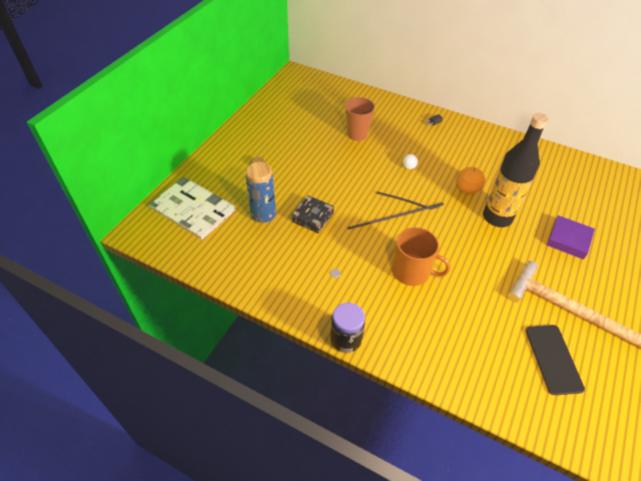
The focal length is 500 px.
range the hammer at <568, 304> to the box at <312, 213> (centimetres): 60
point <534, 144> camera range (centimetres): 106
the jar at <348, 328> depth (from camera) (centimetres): 95
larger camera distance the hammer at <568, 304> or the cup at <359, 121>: cup
